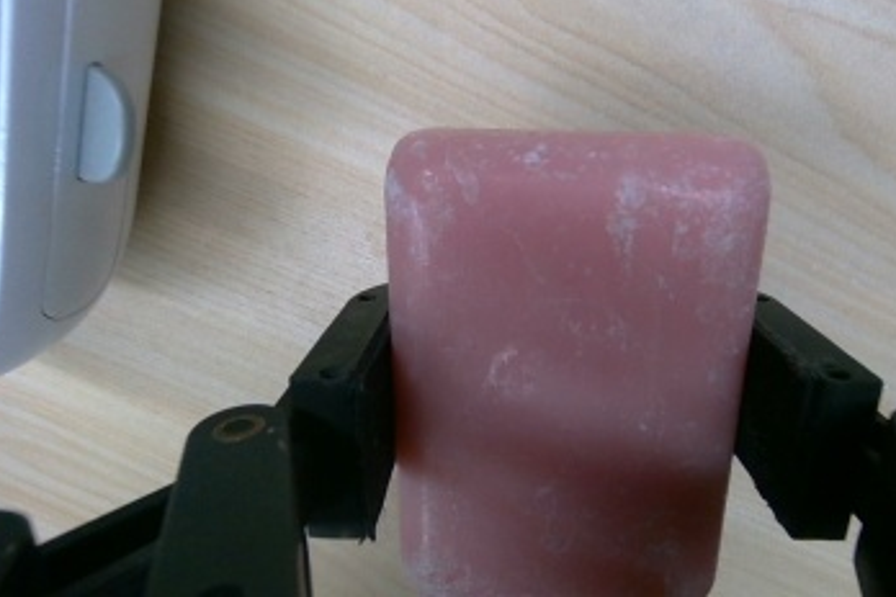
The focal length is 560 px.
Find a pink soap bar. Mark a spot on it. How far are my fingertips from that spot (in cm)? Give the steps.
Where the fingertips would meet: pixel (553, 320), depth ≈ 11.2 cm
Pink soap bar: pixel (575, 240), depth ≈ 7.1 cm
Forward = object depth - fingertip depth = 7.1 - 11.2 = -4.1 cm
Right of the fingertips ≈ 0.0 cm
Down from the fingertips ≈ -1.3 cm
Straight-line distance = sqrt(forward^2 + right^2 + down^2) = sqrt((-4.1)^2 + 0.0^2 + (-1.3)^2) = 4.3 cm
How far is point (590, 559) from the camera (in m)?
0.083
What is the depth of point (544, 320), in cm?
7.5
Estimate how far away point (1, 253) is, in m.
0.092
